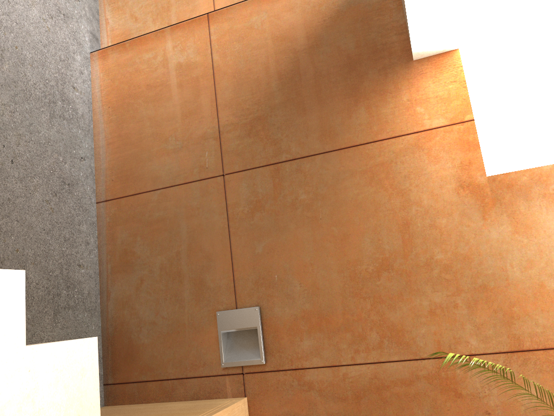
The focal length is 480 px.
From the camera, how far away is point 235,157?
2443mm

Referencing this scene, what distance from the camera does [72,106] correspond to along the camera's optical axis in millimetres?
2652

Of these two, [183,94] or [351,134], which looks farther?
[183,94]

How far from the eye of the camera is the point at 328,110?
7.60 ft

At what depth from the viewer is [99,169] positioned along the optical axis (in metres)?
2.72

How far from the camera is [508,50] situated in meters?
2.23

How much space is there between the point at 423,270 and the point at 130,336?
1.50 m

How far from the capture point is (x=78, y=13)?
285 cm

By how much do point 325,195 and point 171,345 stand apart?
1.07 meters

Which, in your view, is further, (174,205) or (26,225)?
(174,205)

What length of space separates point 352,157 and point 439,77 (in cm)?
53

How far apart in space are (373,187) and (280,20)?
1.01 metres

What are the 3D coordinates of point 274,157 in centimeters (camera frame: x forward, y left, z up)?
(237, 1, 25)

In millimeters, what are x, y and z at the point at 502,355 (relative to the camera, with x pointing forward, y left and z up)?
(1906, -895, -586)

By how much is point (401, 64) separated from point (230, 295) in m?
1.36

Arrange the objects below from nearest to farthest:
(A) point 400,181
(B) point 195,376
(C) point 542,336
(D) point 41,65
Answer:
1. (C) point 542,336
2. (A) point 400,181
3. (B) point 195,376
4. (D) point 41,65

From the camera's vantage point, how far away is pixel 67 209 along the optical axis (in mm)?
2470

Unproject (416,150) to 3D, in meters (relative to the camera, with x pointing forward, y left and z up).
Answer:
(2.15, -0.63, 0.26)

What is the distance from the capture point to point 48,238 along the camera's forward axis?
231cm

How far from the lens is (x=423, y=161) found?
6.99 ft

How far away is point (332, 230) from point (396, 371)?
0.66 metres

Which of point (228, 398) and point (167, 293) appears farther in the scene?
point (167, 293)

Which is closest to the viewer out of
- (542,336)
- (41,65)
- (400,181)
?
(542,336)
